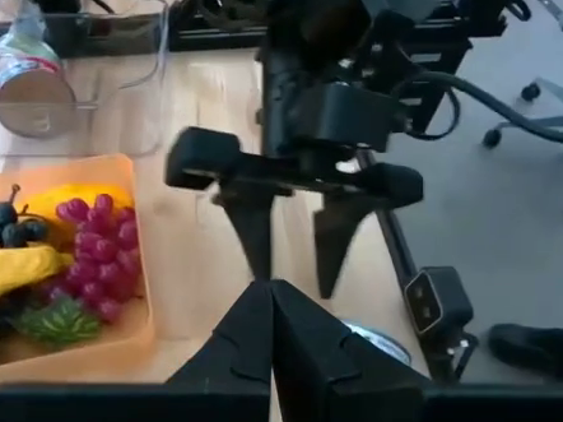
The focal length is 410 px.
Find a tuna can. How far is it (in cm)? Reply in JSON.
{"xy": [35, 109], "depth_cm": 45.2}
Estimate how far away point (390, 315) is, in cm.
36.8
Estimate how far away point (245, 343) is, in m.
0.070
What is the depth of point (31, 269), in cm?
31.7
